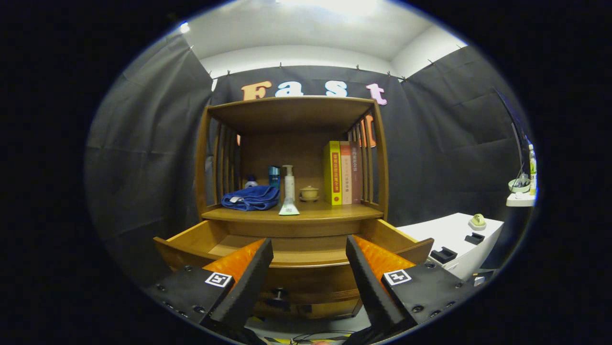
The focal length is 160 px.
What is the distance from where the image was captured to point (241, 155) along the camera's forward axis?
72.0cm

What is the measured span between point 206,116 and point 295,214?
460 millimetres

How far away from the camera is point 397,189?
43.67 inches

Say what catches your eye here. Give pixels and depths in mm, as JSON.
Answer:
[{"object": "little lidded pot", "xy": [309, 193], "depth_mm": 666}, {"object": "open drawer", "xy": [191, 239], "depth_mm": 288}, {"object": "small tube", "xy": [289, 209], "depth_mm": 453}, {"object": "pump bottle", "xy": [289, 189], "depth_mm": 696}, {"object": "folded blue towel", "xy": [251, 198], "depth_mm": 493}]

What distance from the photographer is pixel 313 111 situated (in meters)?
0.498

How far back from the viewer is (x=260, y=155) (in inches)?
28.88

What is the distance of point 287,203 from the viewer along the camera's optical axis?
49.3 cm

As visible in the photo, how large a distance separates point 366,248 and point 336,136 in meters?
0.713

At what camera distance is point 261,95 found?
3.469 feet

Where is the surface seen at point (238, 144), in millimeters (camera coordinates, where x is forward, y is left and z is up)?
(718, 362, 196)

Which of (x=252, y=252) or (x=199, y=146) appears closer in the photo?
(x=252, y=252)

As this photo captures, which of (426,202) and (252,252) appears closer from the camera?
(252,252)

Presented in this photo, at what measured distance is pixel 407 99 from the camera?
3.802ft

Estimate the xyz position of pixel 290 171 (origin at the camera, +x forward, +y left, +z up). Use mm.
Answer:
(712, 90, 39)

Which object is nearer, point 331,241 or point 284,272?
point 284,272

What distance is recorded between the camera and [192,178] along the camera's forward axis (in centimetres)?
87.3

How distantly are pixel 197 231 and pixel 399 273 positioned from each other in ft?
1.501

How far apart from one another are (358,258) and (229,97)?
57.79 inches
